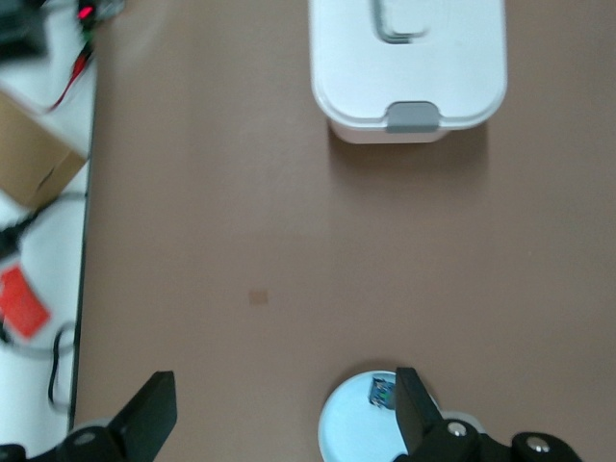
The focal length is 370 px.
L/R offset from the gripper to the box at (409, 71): Right 13.1 cm.
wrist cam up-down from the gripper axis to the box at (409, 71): Up 23.7 cm.
